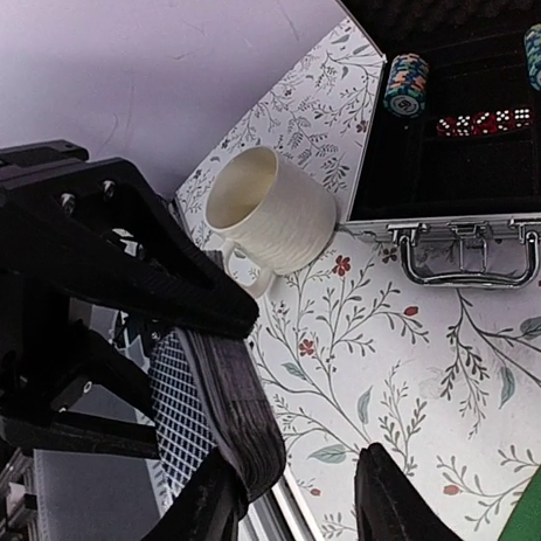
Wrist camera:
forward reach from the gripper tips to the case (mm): 185
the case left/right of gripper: right
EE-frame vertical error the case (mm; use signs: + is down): -30
